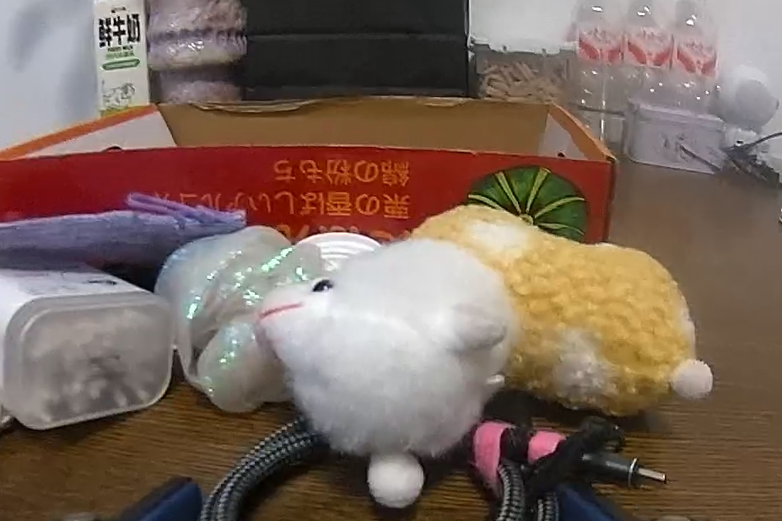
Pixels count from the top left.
Question: The red cardboard box vs the plush alpaca near (392, 351), which is nearer the lens?
[1] the red cardboard box
[2] the plush alpaca
Answer: 2

Question: narrower than 150 mm, the plush alpaca near (392, 351)?
[1] No
[2] Yes
Answer: 2

Question: For the log: distance between the red cardboard box near (374, 168) and the plush alpaca near (392, 351)?
[1] 144 mm
[2] 310 mm
Answer: 1

